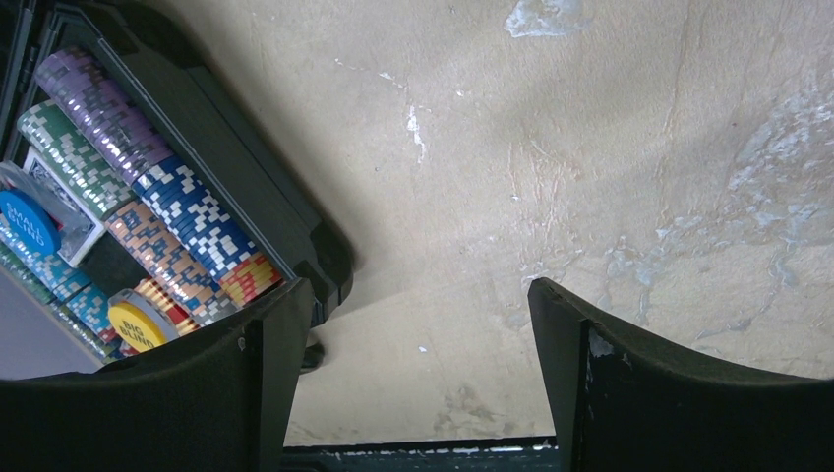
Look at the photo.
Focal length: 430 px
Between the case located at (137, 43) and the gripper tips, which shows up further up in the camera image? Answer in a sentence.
In the camera image, the case located at (137, 43) appears further up.

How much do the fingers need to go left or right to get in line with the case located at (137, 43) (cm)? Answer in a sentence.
The sideways correction needed to align the end effector with the case is 14.5 cm to the left.

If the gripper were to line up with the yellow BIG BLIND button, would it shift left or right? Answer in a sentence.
The yellow BIG BLIND button lies to the gripper's left.

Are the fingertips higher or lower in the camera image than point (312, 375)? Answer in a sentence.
The fingertips are higher in the camera image.

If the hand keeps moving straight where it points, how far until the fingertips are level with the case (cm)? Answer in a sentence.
The fingertips would draw level with the case after a forward move of 13.2 cm.

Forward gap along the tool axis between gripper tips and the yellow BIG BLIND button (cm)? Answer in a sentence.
The gripper's remaining advance to be level with the yellow BIG BLIND button is 6.1 cm.

